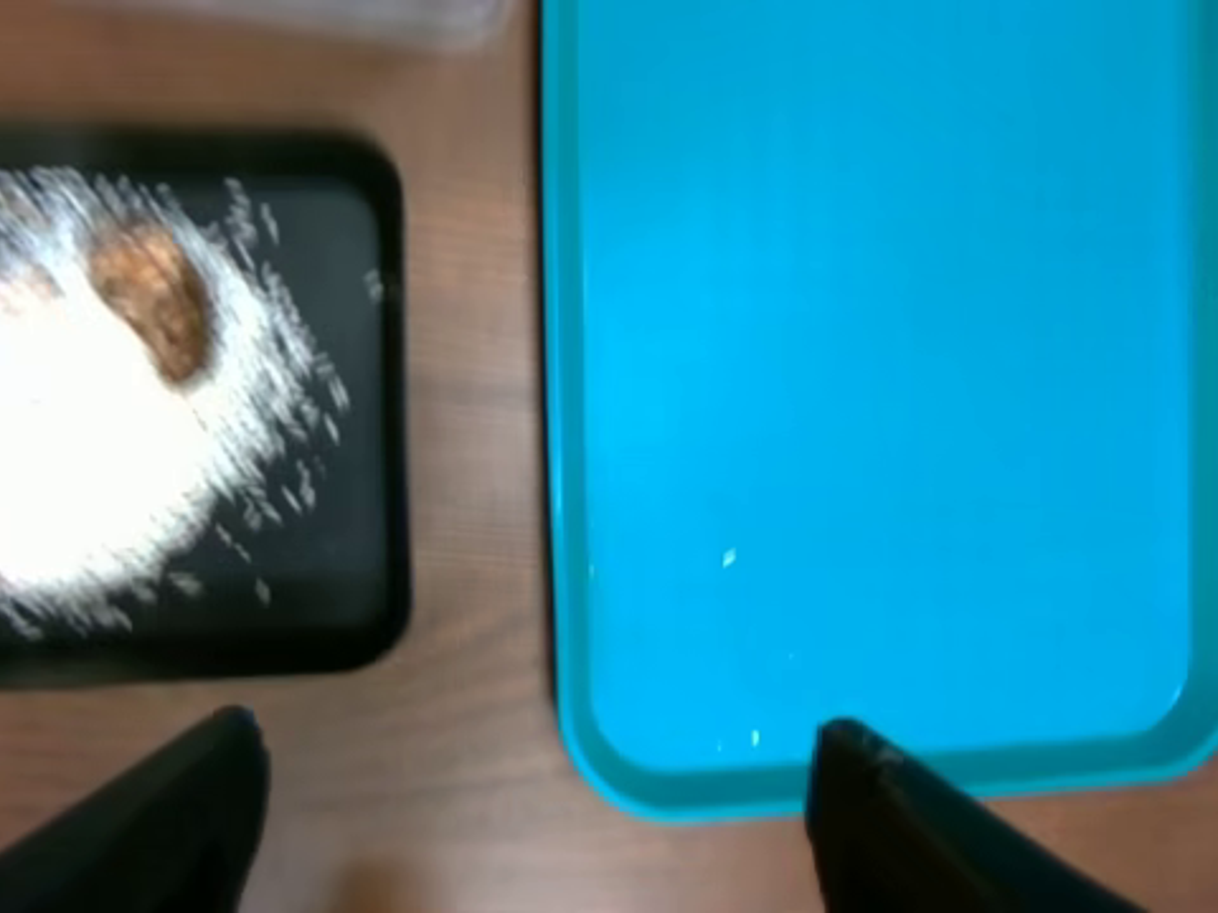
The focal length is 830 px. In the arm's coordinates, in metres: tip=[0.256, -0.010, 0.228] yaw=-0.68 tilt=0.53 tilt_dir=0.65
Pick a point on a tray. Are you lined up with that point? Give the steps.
Tray: at (902, 206)
Going straight down, the gripper lands at: (455, 579)
Gap right in the picture ≈ 0.183 m
Gap up in the picture ≈ 0.157 m
Picture right, in the arm's axes = (cos(yaw), sin(yaw)) = (cos(-0.68), sin(-0.68)) = (0.778, -0.629)
Picture up, in the arm's axes = (-sin(yaw), cos(yaw)) = (0.629, 0.778)
Move = gap right × picture right + gap up × picture up = 0.183 × (0.778, -0.629) + 0.157 × (0.629, 0.778) = (0.241, 0.007) m
Target = tip + move = (0.256, -0.010) + (0.241, 0.007) = (0.497, -0.003) m
Distance to move = √(0.241² + 0.007²) = 0.241 m
Lined up (within 0.02 m)? 0.241 ≥ 0.02, so no
